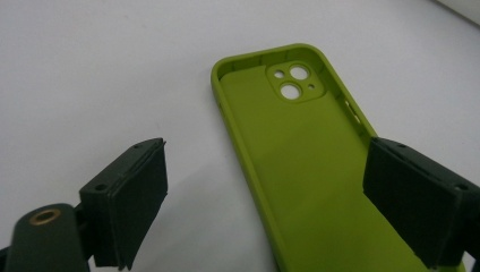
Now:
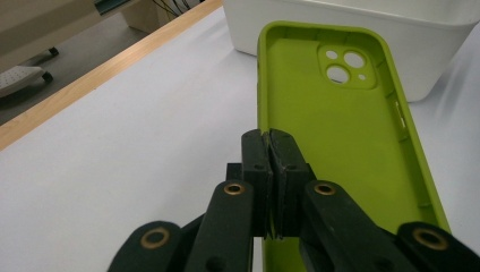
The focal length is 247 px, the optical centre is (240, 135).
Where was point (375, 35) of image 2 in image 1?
moved
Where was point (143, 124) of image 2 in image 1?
[221, 27]
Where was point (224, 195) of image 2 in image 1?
on the gripper
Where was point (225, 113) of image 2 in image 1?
[360, 54]
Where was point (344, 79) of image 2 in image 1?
moved
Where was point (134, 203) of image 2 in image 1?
[204, 160]
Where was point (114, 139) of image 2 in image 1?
[172, 38]
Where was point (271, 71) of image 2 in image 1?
moved
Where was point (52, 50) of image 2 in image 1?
out of view
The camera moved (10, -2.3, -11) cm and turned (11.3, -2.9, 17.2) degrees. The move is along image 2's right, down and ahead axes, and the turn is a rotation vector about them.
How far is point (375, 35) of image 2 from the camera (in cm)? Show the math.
In image 1: it moved, so can't triangulate
Depth ≈ 13.8 cm
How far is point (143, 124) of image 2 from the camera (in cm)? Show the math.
In image 1: (221, 27)
Lens distortion: small
Without the rotation = (221, 27) rotated by (-11.3, 2.9, -17.2) degrees = (212, 89)
Parallax in x = 212 − 143 = 69 px
Pixels from centre = 212 − 240 = -28 px
Depth = (focal length × move right − pixels from centre × move ahead) / parallax = (247 × 10 − (-28) × (-11)) / 69 = (2470 − 308) / 69 = 2162 / 69 = 31.3 cm
